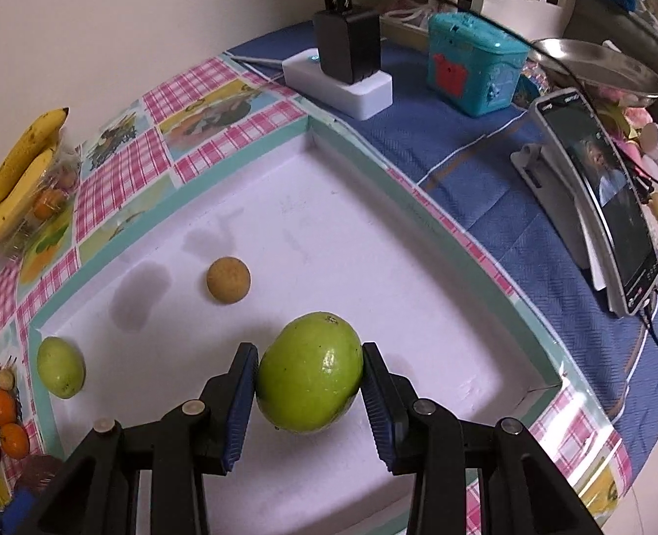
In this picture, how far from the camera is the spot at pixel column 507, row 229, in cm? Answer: about 17.8 centimetres
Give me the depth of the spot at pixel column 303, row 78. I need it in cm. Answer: about 25.6 centimetres
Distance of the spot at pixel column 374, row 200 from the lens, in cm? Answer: about 19.1 centimetres
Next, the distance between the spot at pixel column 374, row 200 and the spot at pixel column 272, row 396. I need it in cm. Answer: about 13.7 centimetres
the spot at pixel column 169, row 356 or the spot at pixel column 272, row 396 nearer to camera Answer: the spot at pixel column 272, row 396
